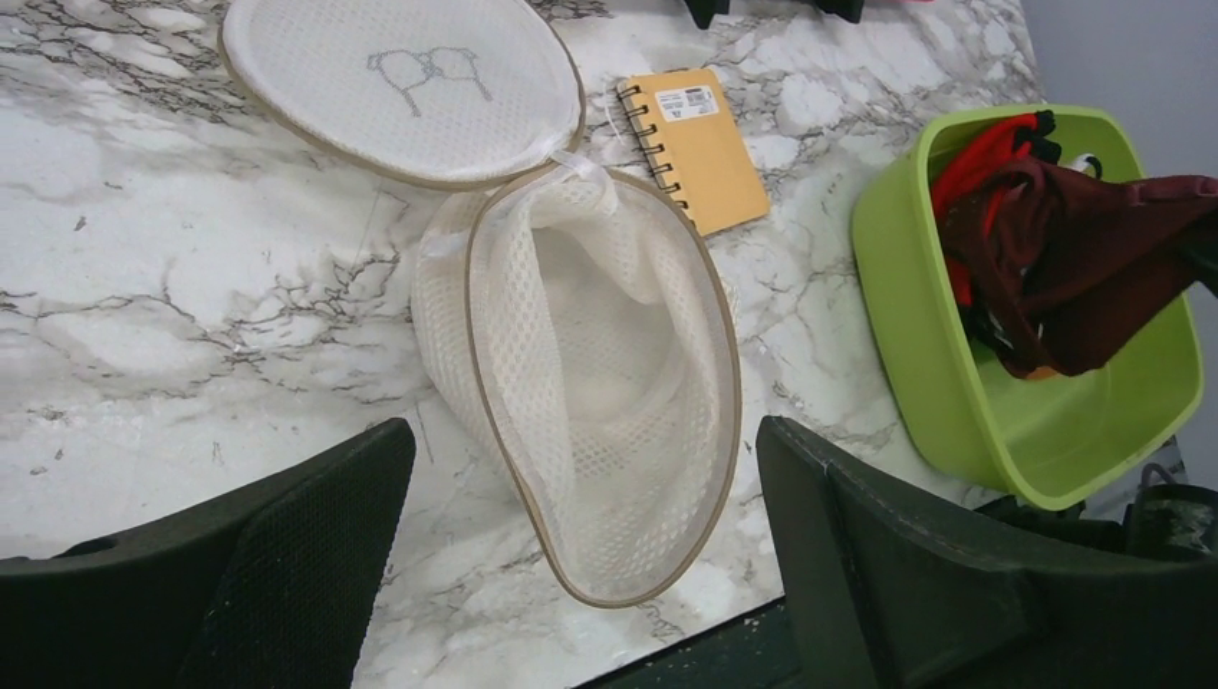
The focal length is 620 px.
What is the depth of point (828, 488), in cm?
10.4
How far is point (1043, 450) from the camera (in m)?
0.50
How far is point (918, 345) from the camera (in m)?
0.41
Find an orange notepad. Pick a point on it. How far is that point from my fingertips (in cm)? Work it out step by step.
Where the fingertips would meet: pixel (584, 429), depth ≈ 14.9 cm
Orange notepad: pixel (674, 101), depth ≈ 39.0 cm
Forward = object depth - fingertip depth = 39.0 - 14.9 = 24.1 cm
Right of the fingertips ≈ 4.5 cm
Down from the fingertips ≈ -17.6 cm
Total distance = sqrt(forward^2 + right^2 + down^2) = sqrt(24.1^2 + 4.5^2 + (-17.6)^2) = 30.2 cm
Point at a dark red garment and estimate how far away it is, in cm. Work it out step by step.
Location: (1076, 261)
Edge pixels: (1078, 172), (1078, 373)
Size in the image = 373 - 172 = 201 px
Physical size ≈ 13.8 cm
Distance from the camera = focal length * physical size / size in the image = 620 * 13.8 / 201 = 42.6 cm
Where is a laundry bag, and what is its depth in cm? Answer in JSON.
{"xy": [569, 305], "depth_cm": 33.8}
